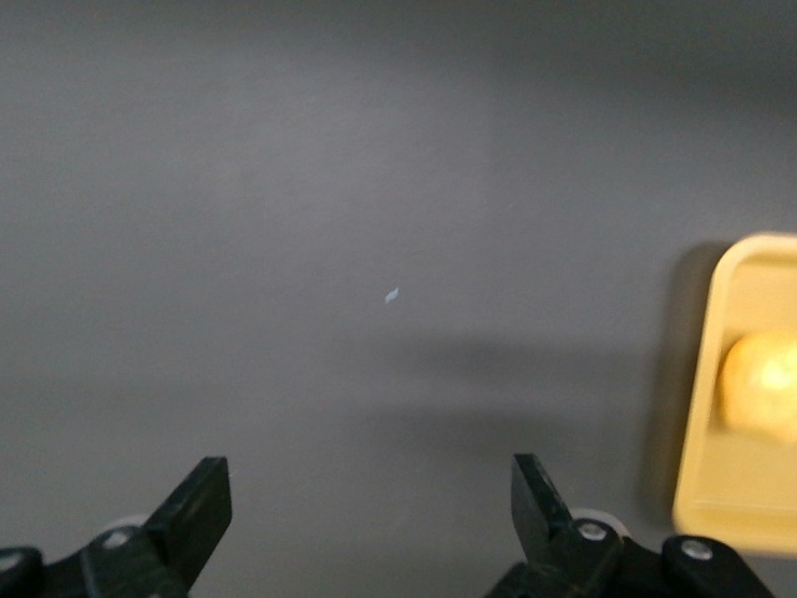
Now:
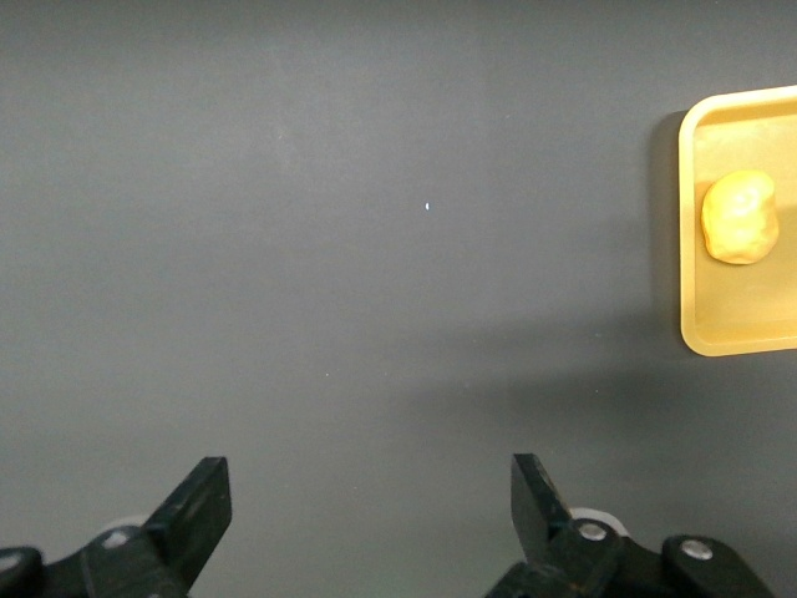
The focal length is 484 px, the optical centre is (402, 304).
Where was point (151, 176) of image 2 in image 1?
[50, 189]
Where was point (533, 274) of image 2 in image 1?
[507, 402]
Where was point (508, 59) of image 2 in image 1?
[524, 137]
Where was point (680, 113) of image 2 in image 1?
[719, 244]
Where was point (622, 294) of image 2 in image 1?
[610, 445]
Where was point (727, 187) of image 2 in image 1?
[763, 348]
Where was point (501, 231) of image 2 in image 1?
[477, 342]
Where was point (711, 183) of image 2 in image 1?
[743, 334]
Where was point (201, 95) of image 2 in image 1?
[133, 102]
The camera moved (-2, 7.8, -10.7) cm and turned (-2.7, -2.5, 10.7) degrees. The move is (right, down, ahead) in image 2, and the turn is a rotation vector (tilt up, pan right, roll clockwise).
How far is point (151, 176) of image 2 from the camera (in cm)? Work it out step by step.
Match in image 1: (50, 189)
Lens distortion: small
Without the rotation = (50, 189) rotated by (2.7, 2.5, -10.7) degrees = (62, 233)
Shift in x = 62 − 151 = -89 px
Pixels from centre = 62 − 402 = -340 px
Depth = (focal length × move right − pixels from centre × move ahead) / shift = (484 × (-2) − (-340) × (-10.7)) / (-89) = (-968 − 3638) / (-89) = -4606 / (-89) = 51.8 cm
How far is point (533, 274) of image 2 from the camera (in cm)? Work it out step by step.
Match in image 1: (507, 402)
Lens distortion: small
Without the rotation = (507, 402) rotated by (2.7, 2.5, -10.7) degrees = (543, 356)
Shift in y = 356 − 274 = 82 px
Pixels from centre = 356 − 304 = 52 px
Depth = (focal length × move down − pixels from centre × move ahead) / shift = (484 × 7.8 − 52 × (-10.7)) / 82 = (3775.2 − (-556.4)) / 82 = 4331.6 / 82 = 52.8 cm
